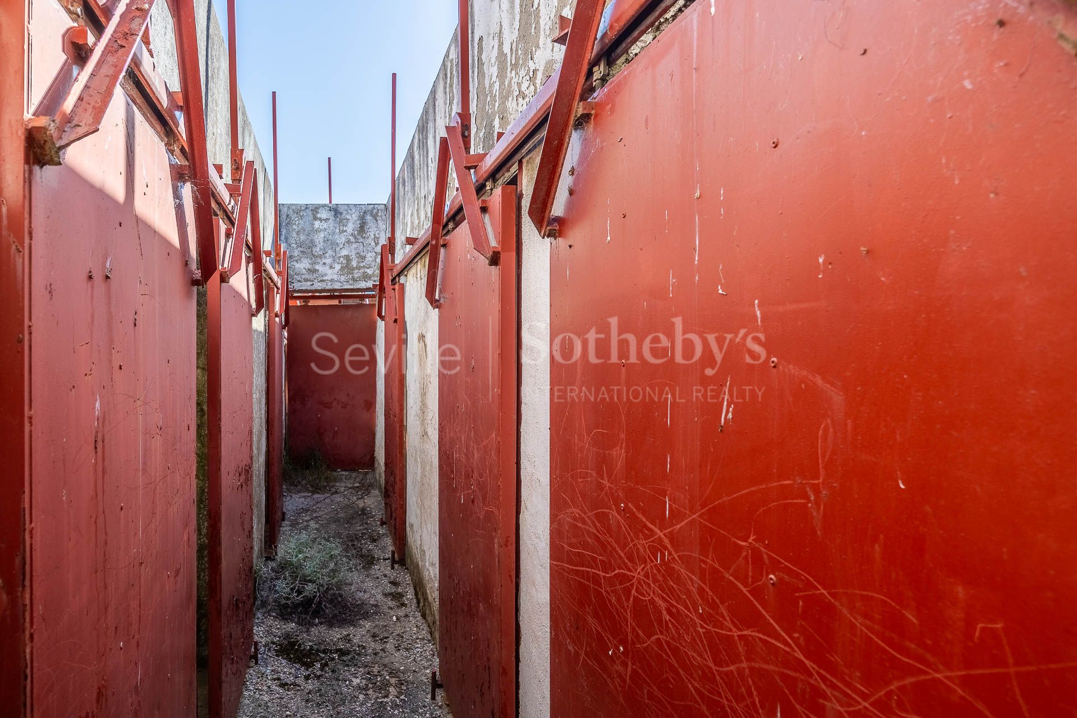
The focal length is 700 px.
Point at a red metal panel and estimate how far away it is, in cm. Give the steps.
Pixel: (394, 420)
Endpoints: (394, 284), (399, 560)
Size in the image = √((399 - 394)² + (560 - 284)²) = 276 px
Actual size ≈ 189.6 cm
Depth = focal length · actual size / size in the image = 700 · 189.6 / 276 = 480.9 cm
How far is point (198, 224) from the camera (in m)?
2.223
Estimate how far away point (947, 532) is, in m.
1.167
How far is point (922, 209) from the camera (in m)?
1.181
